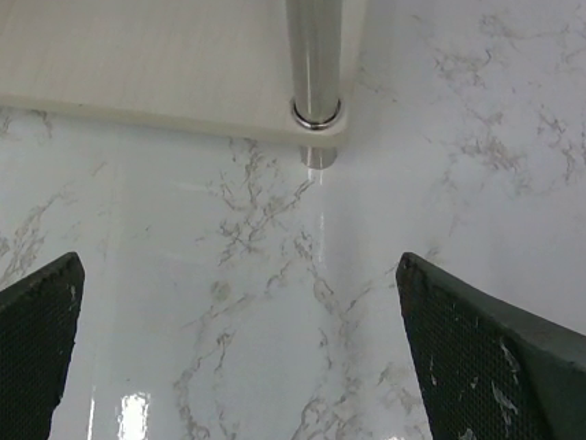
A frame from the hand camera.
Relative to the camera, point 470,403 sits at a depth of 4 inches.
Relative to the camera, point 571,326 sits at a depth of 13 inches.
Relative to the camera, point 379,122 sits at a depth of 15 inches.
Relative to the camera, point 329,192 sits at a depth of 14 inches.
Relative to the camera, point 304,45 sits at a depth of 9 inches.
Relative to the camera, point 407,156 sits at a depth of 15 inches.
